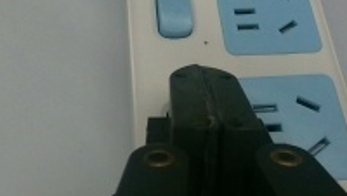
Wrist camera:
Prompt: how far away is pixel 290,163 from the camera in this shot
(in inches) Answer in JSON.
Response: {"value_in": 2.8}

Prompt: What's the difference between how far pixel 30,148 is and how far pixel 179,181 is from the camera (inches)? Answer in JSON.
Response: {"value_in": 2.7}

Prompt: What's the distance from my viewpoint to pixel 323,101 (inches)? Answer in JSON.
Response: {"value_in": 4.7}

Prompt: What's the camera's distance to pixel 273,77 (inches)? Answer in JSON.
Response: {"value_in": 4.8}

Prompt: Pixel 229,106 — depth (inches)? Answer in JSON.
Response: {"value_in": 3.2}

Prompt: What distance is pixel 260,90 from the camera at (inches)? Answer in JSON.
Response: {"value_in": 4.7}

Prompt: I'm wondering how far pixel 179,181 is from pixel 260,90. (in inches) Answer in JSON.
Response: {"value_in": 2.4}

